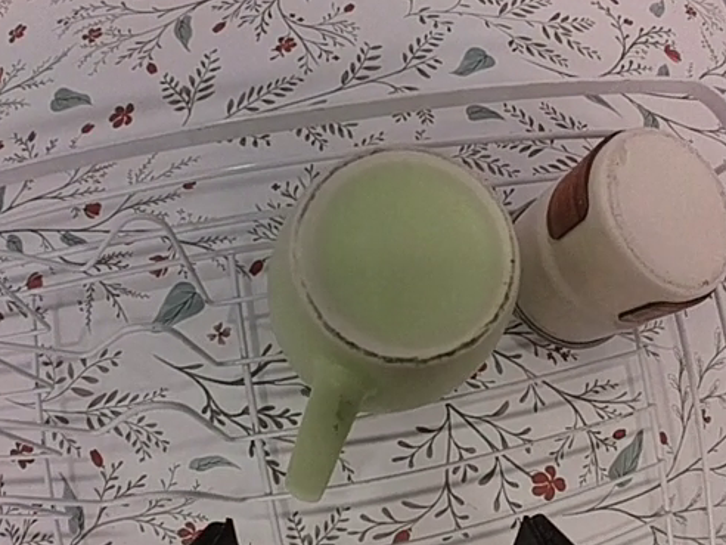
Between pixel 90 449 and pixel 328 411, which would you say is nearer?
pixel 328 411

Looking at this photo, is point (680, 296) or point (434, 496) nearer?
point (680, 296)

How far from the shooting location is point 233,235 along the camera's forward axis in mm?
252

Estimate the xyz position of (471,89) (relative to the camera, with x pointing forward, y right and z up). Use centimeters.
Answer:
(28.4, 6.5, 11.0)

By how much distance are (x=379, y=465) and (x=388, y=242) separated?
14.5cm

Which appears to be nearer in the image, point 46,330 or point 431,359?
point 431,359

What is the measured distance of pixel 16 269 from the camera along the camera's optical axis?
0.240 m

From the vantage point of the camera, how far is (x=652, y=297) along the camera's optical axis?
150mm

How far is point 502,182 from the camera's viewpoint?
0.270 m

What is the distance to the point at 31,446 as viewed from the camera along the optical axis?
21.6cm

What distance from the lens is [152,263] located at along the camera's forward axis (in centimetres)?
24.6

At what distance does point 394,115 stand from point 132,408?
0.211m

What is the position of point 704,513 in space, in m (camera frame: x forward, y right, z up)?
(0.226, 0.203, -0.141)

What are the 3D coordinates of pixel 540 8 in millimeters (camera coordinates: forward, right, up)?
(309, 125, 189)

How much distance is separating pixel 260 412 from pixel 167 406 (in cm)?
4.7

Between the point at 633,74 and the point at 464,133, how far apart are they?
0.483 feet

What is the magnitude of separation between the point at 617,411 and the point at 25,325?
32.6cm

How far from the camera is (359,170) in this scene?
12.6 centimetres

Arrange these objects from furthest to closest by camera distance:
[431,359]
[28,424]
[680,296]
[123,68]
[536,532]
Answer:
[123,68] > [28,424] > [680,296] > [431,359] > [536,532]

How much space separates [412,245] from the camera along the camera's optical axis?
121mm

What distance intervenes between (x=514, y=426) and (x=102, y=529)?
217 millimetres

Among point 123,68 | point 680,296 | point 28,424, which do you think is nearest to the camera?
point 680,296

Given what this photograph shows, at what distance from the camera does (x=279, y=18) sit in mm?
291
